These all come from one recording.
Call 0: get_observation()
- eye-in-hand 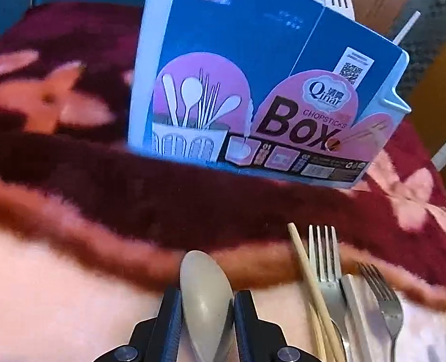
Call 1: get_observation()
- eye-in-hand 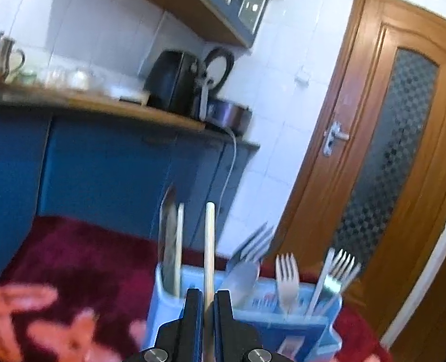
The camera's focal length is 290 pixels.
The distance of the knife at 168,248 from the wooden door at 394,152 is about 1.458 m.
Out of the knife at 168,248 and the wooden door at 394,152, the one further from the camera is the wooden door.
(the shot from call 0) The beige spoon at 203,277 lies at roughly 0.120 m from the camera.
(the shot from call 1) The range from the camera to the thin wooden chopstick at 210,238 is 0.138 m.
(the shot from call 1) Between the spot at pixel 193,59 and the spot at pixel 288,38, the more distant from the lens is the spot at pixel 288,38.
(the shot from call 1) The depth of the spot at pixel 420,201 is 1.290 m.
